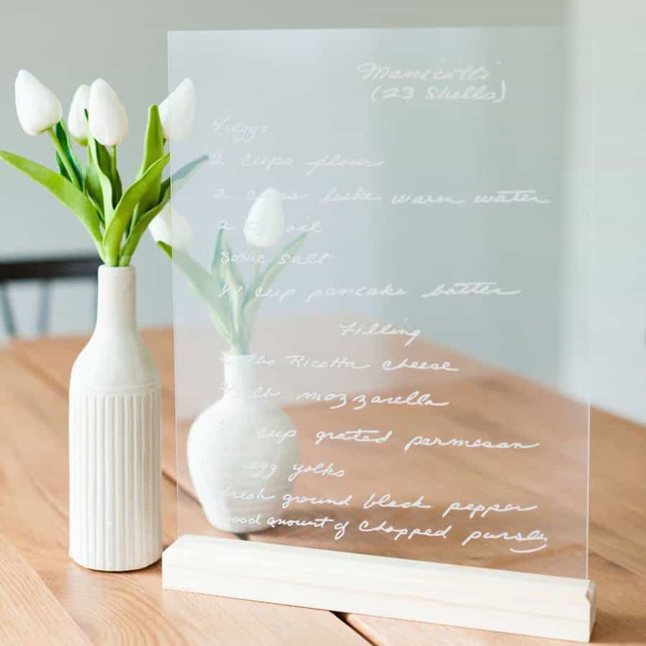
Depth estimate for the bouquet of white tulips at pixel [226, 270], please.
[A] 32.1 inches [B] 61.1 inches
[A]
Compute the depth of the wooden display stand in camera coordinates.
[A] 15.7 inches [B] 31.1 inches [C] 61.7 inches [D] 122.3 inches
[B]
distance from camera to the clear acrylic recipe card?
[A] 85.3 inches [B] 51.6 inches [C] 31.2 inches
[C]
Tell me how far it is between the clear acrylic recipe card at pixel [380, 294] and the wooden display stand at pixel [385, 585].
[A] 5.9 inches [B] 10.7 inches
[A]
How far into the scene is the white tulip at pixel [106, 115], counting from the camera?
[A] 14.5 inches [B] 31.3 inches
[B]
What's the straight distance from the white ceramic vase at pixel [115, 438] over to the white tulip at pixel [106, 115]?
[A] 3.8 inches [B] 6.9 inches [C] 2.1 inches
[B]
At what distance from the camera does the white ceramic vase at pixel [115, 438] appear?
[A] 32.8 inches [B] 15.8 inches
[A]
